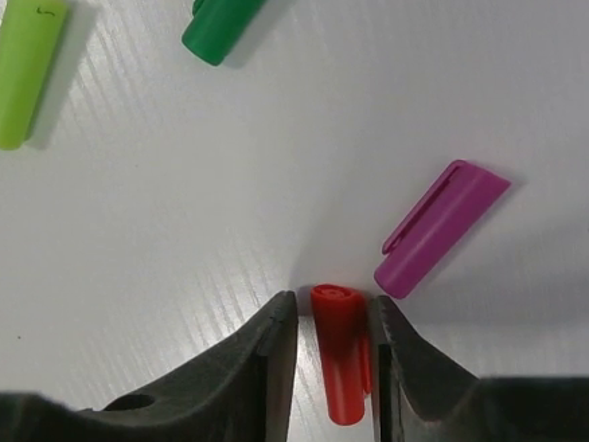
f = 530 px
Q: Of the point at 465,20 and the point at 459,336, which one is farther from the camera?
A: I'd go with the point at 459,336.
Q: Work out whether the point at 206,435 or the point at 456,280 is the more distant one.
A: The point at 456,280 is the more distant one.
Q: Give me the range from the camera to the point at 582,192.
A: Approximately 13.0 cm.
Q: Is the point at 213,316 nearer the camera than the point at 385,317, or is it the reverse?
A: That's the point at 385,317.
